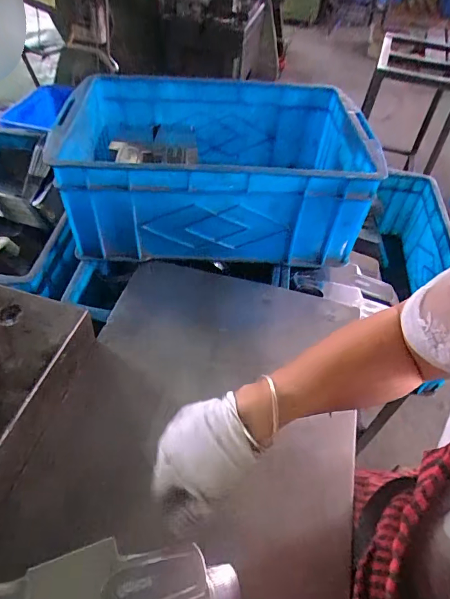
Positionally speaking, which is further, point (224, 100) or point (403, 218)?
point (403, 218)

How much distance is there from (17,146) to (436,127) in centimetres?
180.7

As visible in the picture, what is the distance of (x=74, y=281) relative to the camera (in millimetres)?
603

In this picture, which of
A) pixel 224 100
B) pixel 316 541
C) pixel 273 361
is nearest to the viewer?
pixel 316 541

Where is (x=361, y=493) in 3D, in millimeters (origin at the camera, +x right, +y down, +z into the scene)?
(147, 209, 429)

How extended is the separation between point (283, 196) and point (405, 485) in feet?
1.224

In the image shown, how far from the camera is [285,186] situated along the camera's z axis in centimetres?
53.1

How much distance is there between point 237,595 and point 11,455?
26.4cm

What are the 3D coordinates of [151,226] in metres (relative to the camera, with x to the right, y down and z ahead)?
(-0.108, -0.107, 0.580)

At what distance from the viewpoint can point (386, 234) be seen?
3.099ft

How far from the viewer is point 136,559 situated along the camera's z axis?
0.324 m

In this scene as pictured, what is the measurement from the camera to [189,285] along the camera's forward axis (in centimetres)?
59.7

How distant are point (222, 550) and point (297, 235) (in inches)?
16.51

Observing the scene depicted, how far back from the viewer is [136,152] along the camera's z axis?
2.255ft

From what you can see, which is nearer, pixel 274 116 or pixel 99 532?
pixel 99 532

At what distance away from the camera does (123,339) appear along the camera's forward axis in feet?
1.716

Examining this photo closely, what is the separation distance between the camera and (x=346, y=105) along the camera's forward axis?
635 mm

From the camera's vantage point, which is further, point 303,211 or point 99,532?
point 303,211

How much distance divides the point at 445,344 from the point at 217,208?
13.79 inches

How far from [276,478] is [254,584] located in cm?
9.6

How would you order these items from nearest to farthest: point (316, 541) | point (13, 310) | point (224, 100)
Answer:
point (316, 541) < point (13, 310) < point (224, 100)

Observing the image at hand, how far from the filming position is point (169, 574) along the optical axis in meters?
0.323

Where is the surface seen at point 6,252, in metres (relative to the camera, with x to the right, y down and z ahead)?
(-0.395, -0.084, 0.715)
